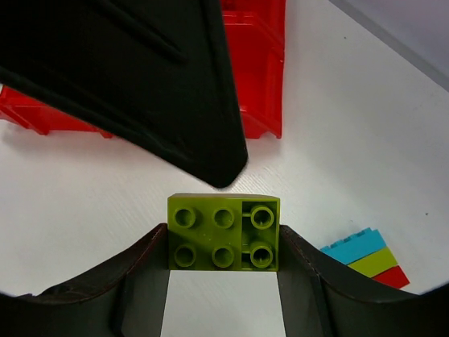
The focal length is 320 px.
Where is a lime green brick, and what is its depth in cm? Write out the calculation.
Position in the image: (224, 232)
Edges: (168, 231), (278, 233)
Size in pixels = sqrt((278 - 168)^2 + (233 - 231)^2) = 110 px
Real size ≈ 4.5 cm
Distance = focal length * real size / size in pixels = 320 * 4.5 / 110 = 13.1 cm
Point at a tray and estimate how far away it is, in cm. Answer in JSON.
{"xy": [253, 67], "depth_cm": 40.3}
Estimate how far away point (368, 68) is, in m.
0.412
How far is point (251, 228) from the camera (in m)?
0.131
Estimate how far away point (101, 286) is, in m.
0.078
